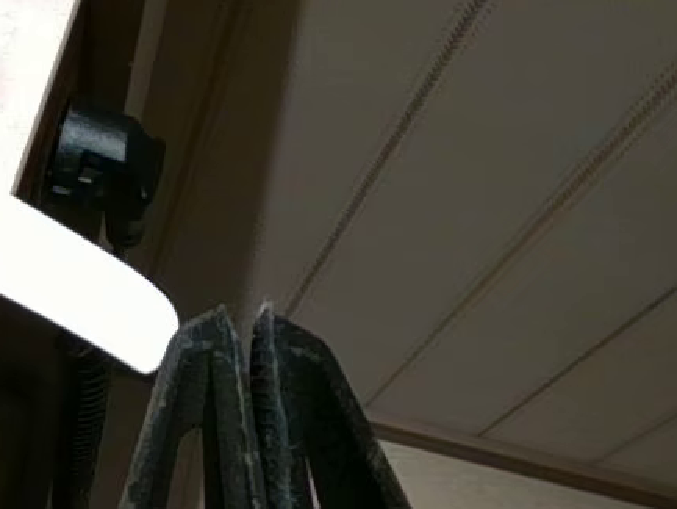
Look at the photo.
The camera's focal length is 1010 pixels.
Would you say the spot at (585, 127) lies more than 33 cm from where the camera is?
Yep.

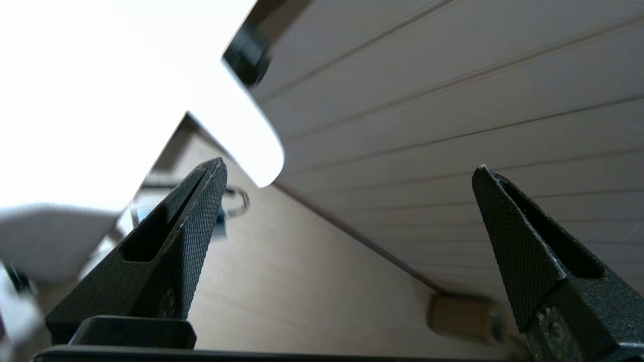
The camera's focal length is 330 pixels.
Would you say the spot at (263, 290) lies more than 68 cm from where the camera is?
Yep.

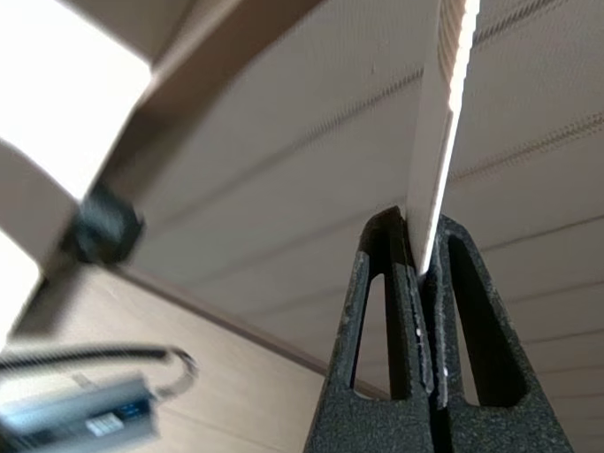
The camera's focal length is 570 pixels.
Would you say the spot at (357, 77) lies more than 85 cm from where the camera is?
Nope.

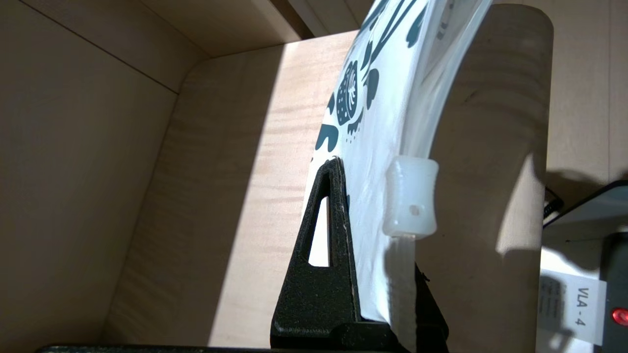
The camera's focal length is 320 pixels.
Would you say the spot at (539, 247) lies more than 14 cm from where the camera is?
Yep.

